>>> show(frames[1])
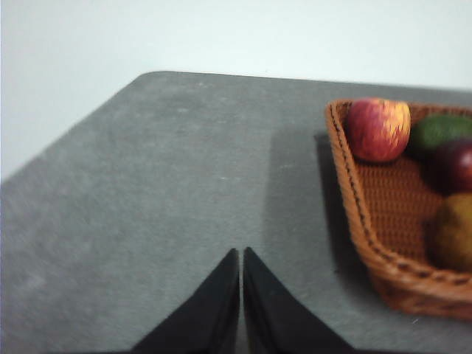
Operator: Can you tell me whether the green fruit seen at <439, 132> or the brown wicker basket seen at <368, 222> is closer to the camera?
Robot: the brown wicker basket
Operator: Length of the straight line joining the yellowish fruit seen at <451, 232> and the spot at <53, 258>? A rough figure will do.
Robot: roughly 305 mm
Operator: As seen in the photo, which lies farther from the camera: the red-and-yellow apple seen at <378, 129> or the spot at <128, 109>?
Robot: the spot at <128, 109>
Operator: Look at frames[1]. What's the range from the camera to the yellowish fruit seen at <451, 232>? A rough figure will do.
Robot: roughly 247 mm
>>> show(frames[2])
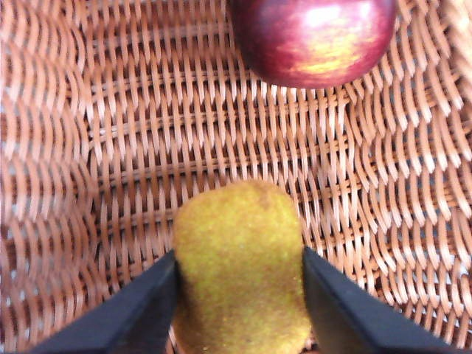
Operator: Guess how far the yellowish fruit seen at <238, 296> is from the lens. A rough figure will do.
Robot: roughly 109 mm
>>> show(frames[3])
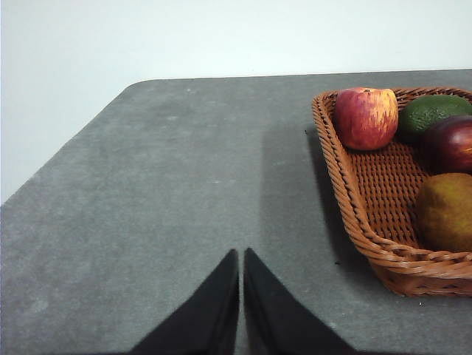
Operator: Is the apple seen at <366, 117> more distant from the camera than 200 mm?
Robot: yep
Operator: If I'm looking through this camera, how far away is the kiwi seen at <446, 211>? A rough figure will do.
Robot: roughly 247 mm
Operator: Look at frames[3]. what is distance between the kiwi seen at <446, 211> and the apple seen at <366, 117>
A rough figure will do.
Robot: roughly 143 mm
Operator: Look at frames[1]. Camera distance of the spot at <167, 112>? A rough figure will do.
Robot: roughly 531 mm
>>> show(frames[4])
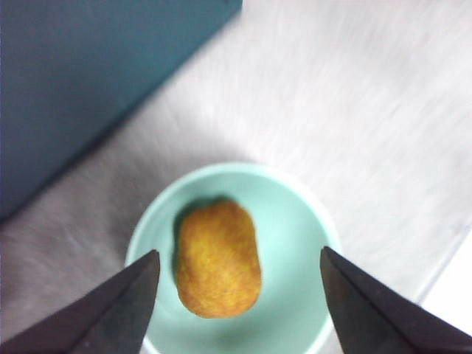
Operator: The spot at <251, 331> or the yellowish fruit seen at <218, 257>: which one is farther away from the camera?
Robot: the spot at <251, 331>
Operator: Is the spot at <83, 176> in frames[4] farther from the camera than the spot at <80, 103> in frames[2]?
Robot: yep
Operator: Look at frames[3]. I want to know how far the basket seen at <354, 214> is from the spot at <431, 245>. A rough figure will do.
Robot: roughly 84 mm
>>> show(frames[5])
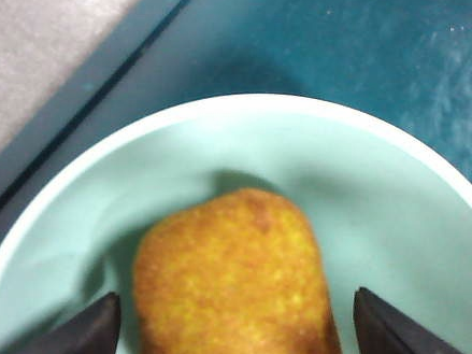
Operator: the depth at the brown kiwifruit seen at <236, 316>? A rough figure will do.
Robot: roughly 107 mm
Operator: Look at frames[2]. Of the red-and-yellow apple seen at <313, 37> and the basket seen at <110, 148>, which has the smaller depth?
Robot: the red-and-yellow apple
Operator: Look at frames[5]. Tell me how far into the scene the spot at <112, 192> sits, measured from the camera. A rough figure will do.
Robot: roughly 124 mm
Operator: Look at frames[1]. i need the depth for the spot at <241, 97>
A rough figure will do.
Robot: roughly 605 mm
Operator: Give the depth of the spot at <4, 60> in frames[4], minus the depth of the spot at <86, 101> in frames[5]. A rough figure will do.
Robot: 81 mm
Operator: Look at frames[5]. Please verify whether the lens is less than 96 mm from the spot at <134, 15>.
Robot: nope
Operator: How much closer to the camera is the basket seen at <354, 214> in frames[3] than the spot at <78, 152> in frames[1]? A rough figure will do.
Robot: 183 mm
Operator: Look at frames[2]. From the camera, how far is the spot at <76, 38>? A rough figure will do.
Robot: roughly 155 mm
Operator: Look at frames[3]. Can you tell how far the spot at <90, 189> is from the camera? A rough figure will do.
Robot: roughly 374 mm
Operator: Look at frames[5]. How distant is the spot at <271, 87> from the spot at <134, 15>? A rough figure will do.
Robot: roughly 51 mm
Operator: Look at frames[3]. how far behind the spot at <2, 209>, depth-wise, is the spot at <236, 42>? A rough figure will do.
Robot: roughly 321 mm
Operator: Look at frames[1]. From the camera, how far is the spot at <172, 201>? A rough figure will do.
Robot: roughly 335 mm
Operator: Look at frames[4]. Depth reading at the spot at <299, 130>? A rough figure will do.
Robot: roughly 270 mm
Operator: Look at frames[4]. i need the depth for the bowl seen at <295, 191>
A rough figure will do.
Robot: roughly 209 mm
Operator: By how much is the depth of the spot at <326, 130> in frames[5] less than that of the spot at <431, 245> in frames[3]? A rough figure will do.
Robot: 147 mm
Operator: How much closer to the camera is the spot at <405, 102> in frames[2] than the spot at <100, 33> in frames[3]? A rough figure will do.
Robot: 523 mm
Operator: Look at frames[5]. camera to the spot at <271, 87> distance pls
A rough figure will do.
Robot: roughly 165 mm
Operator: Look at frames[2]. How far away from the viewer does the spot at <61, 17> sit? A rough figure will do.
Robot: roughly 149 mm
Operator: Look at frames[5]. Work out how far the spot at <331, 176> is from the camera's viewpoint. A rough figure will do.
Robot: roughly 134 mm
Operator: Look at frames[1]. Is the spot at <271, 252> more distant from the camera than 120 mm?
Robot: yep
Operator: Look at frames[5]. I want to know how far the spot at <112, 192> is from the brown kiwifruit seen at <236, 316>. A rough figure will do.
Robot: roughly 45 mm
